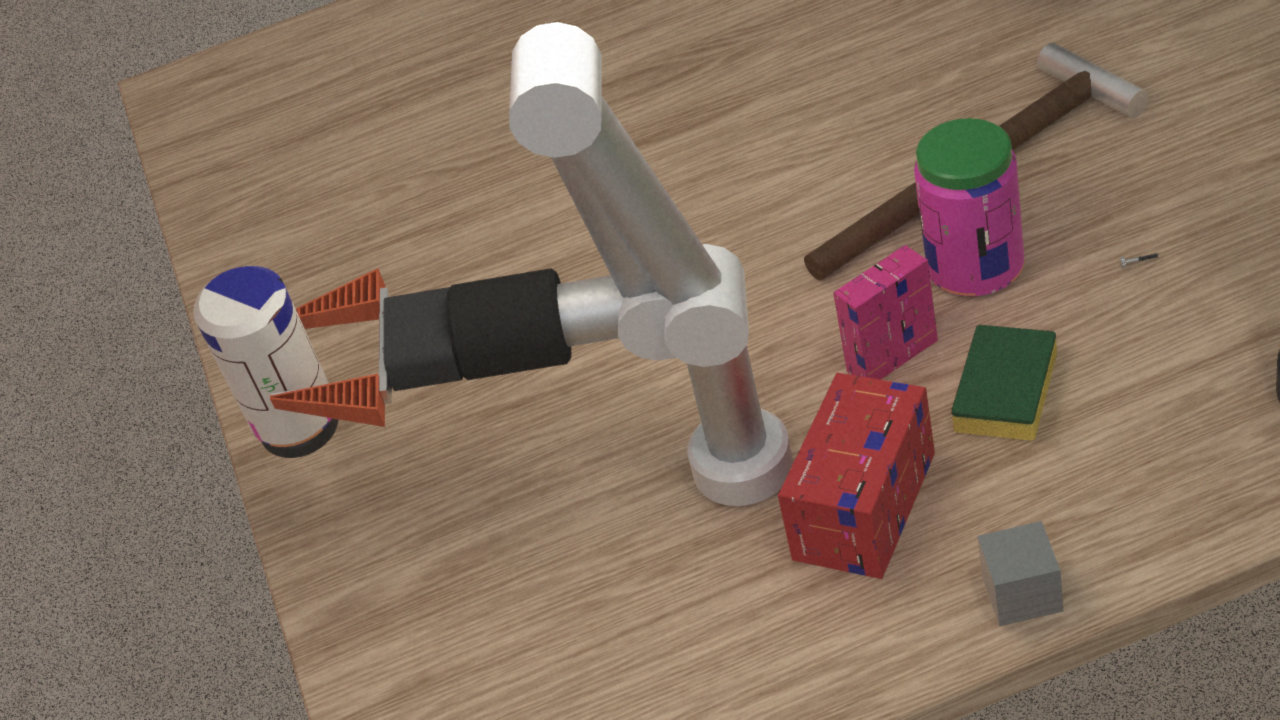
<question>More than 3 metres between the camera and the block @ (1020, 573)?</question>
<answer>no</answer>
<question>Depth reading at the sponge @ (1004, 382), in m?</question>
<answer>roughly 1.53 metres</answer>
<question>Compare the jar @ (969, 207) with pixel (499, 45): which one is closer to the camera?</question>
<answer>the jar @ (969, 207)</answer>
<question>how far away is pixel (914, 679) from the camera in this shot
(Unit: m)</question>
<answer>roughly 1.38 metres</answer>
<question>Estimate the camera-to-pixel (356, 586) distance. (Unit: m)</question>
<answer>roughly 1.54 metres</answer>
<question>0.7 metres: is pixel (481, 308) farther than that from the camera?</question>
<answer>yes</answer>
